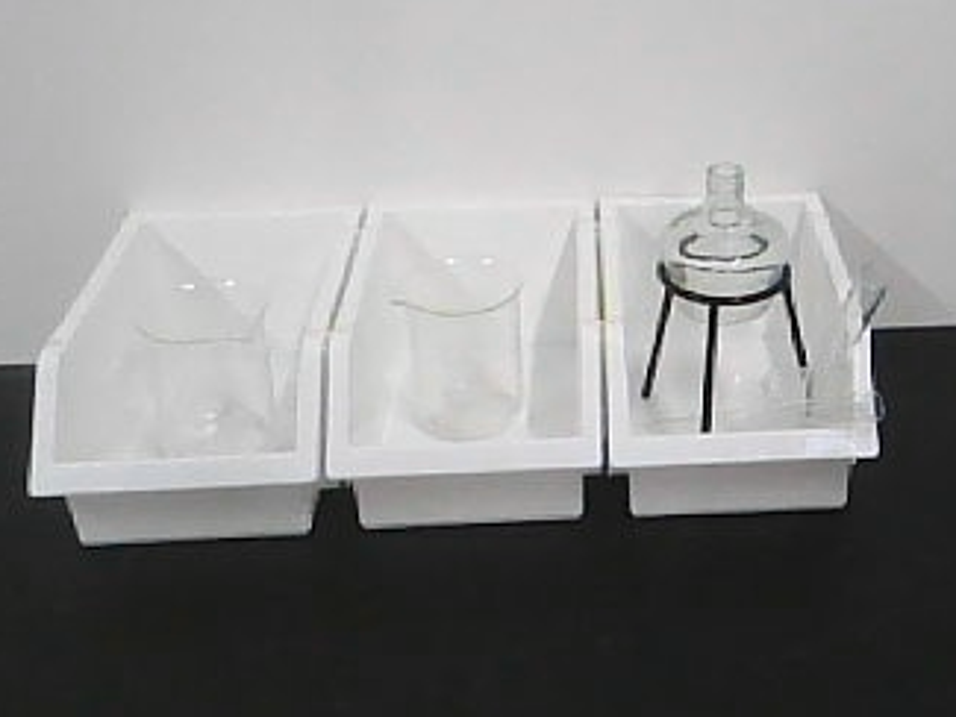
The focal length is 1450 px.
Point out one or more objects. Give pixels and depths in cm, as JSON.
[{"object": "black wire tripod stand", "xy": [713, 304], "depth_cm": 86.7}, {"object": "small glass beaker right bin", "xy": [839, 392], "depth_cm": 84.0}, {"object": "round glass flask", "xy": [722, 262], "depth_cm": 87.5}]
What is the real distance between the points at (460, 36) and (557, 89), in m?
0.073
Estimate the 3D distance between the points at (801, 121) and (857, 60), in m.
0.057
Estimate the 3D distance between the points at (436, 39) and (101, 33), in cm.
21.5
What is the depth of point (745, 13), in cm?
95.8
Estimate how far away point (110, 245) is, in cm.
99.3
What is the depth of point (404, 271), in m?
0.999
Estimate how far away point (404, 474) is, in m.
0.815
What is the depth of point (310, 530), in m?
0.841
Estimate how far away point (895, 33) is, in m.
0.969
